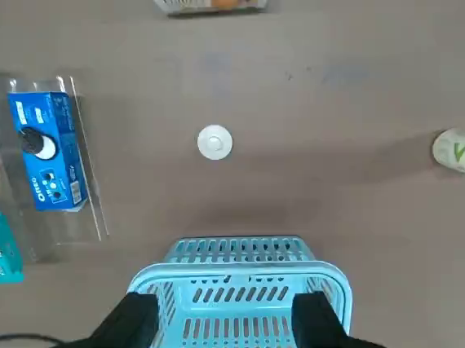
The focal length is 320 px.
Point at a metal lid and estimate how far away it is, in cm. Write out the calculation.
Position in the image: (215, 141)
Edge pixels: (197, 142), (232, 142)
Span in pixels = 232 − 197 = 35 px
Real span ≈ 6.2 cm
Distance = focal length × real span ÷ span in pixels = 320 × 6.2 ÷ 35 = 56.7 cm
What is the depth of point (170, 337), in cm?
57.0
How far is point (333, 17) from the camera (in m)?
0.492
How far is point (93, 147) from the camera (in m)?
0.546
